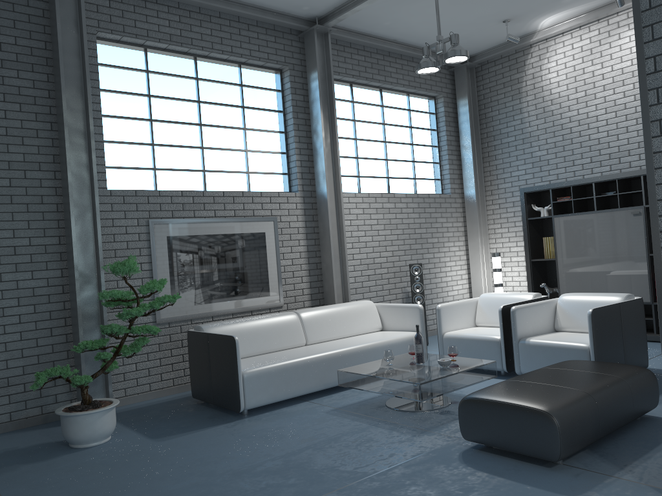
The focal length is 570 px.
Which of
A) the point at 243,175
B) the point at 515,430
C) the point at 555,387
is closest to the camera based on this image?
the point at 515,430

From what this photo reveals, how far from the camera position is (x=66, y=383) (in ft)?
16.4

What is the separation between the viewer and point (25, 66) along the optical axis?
494 centimetres

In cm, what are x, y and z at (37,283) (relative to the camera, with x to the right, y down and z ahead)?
(-251, 30, 490)

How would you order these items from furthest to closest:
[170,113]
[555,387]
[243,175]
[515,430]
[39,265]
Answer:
[243,175], [170,113], [39,265], [555,387], [515,430]

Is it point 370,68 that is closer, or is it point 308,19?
point 308,19

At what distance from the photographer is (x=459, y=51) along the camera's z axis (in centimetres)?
573

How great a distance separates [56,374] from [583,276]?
227 inches

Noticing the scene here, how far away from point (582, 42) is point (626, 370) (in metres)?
5.17

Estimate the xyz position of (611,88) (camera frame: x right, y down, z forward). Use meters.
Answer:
(3.48, -1.98, 7.12)

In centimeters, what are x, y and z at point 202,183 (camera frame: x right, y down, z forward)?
(-138, -70, 616)

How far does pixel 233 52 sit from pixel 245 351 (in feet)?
10.7

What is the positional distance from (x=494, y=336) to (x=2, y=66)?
4.90 metres

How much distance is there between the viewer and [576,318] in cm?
520

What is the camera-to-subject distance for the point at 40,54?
502 cm

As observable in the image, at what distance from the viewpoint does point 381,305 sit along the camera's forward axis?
6339 millimetres

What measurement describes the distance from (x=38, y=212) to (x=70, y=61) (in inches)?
52.6

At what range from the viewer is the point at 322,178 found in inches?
262

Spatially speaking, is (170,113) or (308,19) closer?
(170,113)

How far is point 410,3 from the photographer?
21.2 feet

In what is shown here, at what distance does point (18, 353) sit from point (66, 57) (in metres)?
2.55

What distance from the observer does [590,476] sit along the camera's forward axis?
2.95m

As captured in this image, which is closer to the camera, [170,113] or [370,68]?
[170,113]
